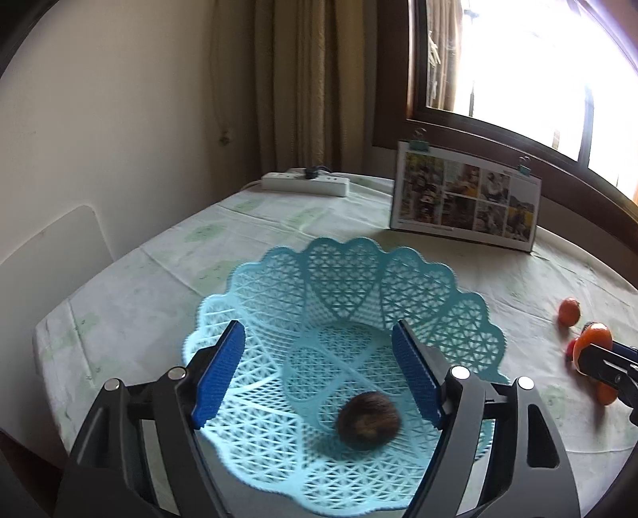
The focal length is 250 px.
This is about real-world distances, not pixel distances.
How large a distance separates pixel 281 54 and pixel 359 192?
57.3cm

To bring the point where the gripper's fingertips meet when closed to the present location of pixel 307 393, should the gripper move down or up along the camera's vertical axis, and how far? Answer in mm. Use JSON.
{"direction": "down", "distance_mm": 62}

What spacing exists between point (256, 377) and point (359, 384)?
0.252 feet

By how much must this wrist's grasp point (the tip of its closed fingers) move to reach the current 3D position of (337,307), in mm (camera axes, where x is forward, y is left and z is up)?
(95, -20, -9)

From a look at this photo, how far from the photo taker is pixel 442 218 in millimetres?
352

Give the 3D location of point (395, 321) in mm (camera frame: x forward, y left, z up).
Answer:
(210, -71, -55)

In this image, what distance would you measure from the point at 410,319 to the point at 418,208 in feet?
0.709

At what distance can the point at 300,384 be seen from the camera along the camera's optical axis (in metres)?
0.167

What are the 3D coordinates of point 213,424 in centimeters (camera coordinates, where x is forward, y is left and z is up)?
(10.1, 5.5, -8.8)

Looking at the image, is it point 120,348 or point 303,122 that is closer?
point 120,348

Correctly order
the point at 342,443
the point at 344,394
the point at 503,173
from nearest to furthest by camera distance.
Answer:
the point at 342,443
the point at 344,394
the point at 503,173

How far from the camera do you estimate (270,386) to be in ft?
0.532

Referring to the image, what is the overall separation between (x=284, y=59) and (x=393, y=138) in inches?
18.24

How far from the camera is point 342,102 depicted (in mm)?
647

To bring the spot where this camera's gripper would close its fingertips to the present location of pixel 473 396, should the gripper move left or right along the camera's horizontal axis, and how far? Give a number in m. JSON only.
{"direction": "right", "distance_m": 0.048}

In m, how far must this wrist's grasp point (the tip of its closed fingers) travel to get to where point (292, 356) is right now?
0.075

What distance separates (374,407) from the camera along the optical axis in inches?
5.12

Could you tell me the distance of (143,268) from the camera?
11.03 inches

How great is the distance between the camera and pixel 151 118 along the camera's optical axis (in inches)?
18.35

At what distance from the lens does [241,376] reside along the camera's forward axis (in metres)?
0.154

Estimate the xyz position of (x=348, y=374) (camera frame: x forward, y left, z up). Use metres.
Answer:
(0.173, -0.025, -0.087)

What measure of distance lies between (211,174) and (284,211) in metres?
0.461

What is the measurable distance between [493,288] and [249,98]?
882 millimetres

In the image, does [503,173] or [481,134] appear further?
[481,134]

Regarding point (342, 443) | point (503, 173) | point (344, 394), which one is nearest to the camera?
point (342, 443)

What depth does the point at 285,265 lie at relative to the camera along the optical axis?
22.0 centimetres
